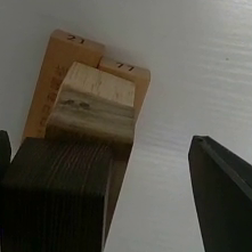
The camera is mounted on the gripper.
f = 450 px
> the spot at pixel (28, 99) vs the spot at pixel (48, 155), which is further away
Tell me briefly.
The spot at pixel (28, 99) is deeper.
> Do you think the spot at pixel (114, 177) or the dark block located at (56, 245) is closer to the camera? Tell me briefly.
The dark block located at (56, 245) is closest.
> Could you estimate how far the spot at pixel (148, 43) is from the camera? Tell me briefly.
8.2 in or so.
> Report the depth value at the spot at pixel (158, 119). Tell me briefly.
8.9 in.
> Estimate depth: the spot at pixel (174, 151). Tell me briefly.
I'd estimate 9.2 in.
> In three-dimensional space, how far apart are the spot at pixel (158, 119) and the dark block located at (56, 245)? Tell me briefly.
Best guess: 4.3 in.
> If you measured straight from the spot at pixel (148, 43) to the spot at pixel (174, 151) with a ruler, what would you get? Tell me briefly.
Around 2.3 in, point to point.
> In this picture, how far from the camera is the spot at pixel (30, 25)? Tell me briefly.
I'd say 8.2 in.
